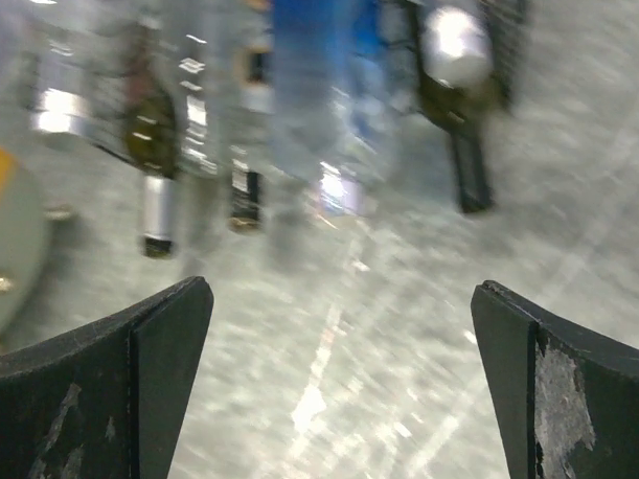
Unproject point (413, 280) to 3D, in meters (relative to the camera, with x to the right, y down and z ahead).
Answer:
(0.083, 0.036, 0.395)

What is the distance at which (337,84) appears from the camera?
26.0 cm

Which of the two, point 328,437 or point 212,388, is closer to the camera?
point 328,437

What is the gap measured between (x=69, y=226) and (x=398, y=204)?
355 mm

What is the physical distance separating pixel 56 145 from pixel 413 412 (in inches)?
13.18

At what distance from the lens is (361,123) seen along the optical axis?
10.37 inches

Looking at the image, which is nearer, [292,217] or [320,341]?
[320,341]

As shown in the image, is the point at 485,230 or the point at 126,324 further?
the point at 485,230

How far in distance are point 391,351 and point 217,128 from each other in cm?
22.8

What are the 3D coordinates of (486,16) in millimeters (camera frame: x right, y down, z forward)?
(101, -135, 265)

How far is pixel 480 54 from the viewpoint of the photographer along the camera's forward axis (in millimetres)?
248

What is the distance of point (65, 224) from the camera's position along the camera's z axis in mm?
512

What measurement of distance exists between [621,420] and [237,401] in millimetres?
389

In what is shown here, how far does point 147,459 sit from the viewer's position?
112mm

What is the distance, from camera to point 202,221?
1.530 ft

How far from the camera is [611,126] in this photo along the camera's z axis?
0.38 meters

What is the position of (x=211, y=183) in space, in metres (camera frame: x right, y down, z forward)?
(-0.109, -0.057, 0.473)

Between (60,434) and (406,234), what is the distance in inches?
13.75

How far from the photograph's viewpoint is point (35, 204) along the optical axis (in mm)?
454

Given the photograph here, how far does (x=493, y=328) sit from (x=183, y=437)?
1.227ft

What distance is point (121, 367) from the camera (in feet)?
0.33

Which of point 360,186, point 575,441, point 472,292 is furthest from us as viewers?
point 472,292

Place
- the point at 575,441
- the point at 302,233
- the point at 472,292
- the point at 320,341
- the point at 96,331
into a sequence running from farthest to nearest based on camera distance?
the point at 302,233
the point at 320,341
the point at 472,292
the point at 96,331
the point at 575,441
